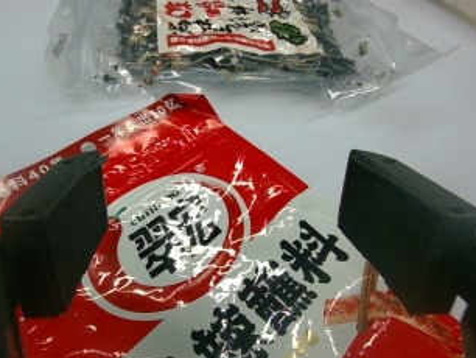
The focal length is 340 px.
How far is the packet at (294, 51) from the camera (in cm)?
23.3
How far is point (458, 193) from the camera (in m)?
0.202
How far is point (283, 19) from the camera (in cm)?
26.8
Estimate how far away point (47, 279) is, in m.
0.075
